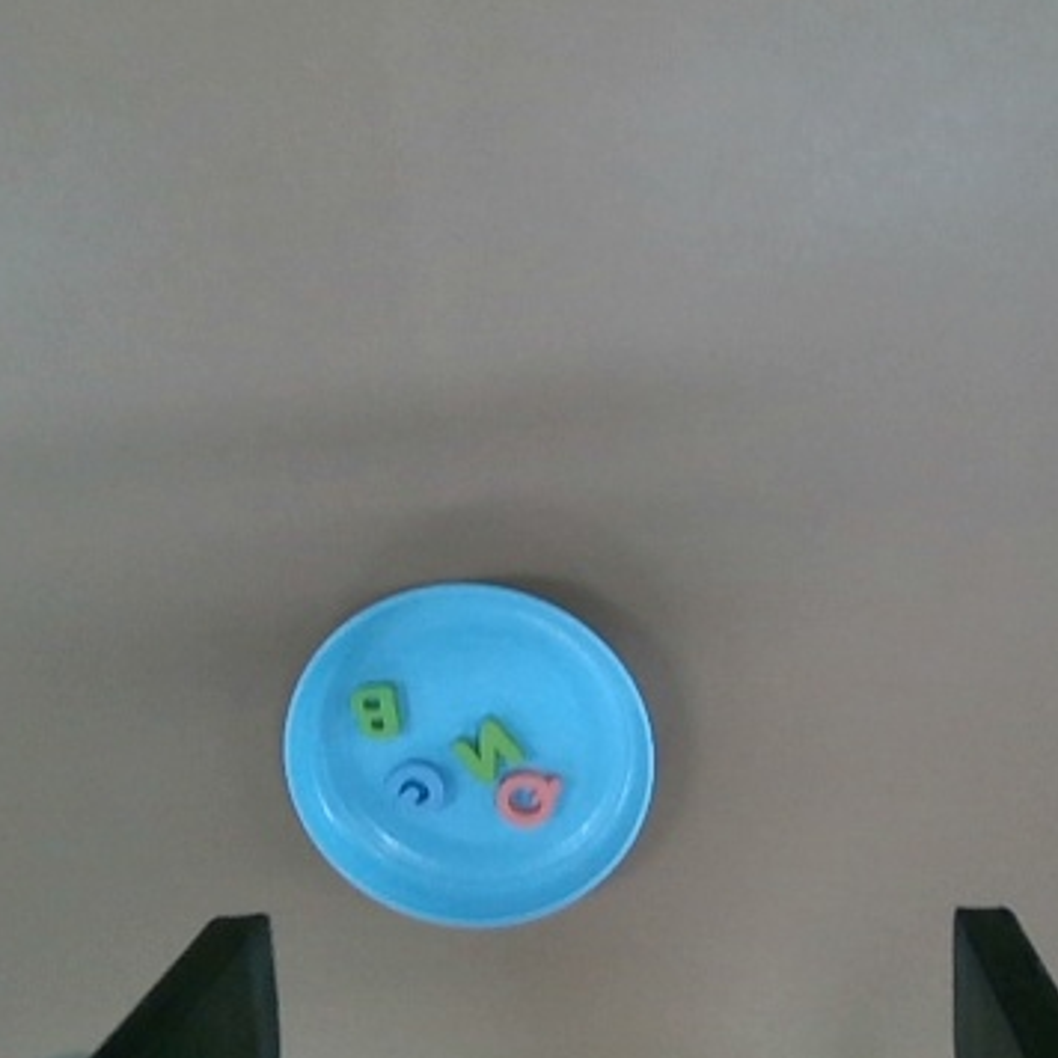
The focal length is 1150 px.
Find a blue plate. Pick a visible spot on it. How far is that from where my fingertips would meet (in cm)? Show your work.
Where the fingertips would meet: pixel (615, 931), depth ~ 16.4 cm
Blue plate: pixel (468, 732), depth ~ 63.4 cm
Ahead = object depth - fingertip depth = 63.4 - 16.4 = 47.0 cm
Right of the fingertips ~ -11.2 cm
Down from the fingertips ~ 6.1 cm
Total distance = sqrt(ahead**2 + right**2 + down**2) = sqrt(47.0**2 + (-11.2)**2 + 6.1**2) = 48.7 cm
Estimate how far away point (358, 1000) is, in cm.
67.9
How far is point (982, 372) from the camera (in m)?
0.593
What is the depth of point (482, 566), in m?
0.619
